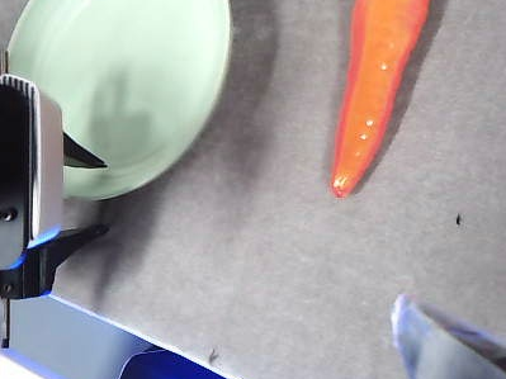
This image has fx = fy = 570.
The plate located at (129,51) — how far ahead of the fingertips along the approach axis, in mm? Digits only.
329

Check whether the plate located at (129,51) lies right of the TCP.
no

